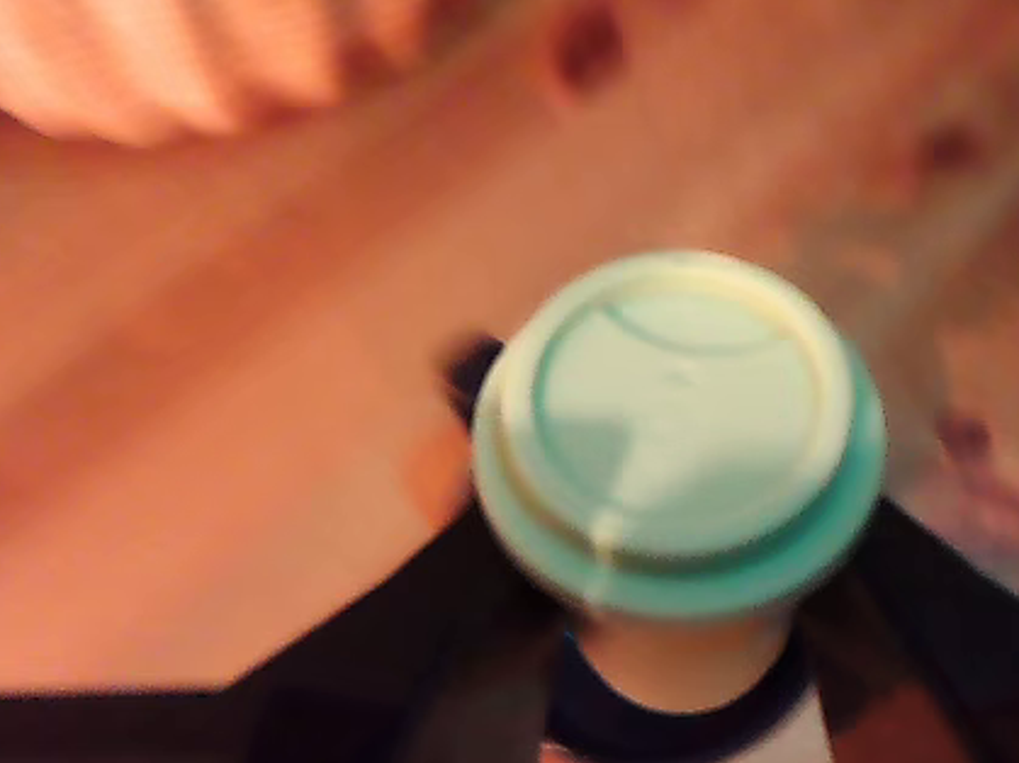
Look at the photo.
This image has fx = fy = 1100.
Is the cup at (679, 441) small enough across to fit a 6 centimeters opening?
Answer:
Yes.
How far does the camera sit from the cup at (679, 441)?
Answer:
8.7 centimeters.
